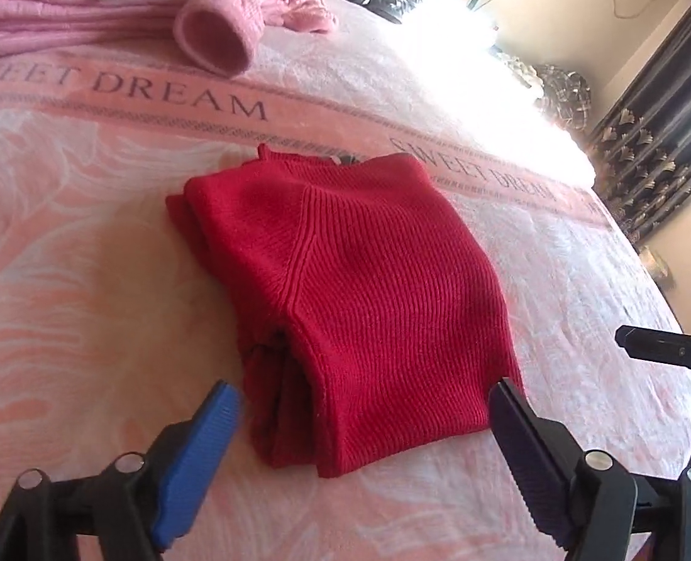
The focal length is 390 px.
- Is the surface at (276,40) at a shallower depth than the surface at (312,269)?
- No.
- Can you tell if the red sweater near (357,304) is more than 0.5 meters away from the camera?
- No.
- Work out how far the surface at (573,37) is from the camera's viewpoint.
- Its depth is about 1.800 meters.
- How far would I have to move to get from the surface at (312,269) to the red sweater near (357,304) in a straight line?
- Just about 0.035 meters.
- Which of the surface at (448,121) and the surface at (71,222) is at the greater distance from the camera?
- The surface at (448,121) is further.
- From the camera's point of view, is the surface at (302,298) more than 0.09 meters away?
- Yes.
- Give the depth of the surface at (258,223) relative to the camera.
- 0.248 meters or so.
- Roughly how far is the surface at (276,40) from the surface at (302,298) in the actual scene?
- 0.576 meters or so.
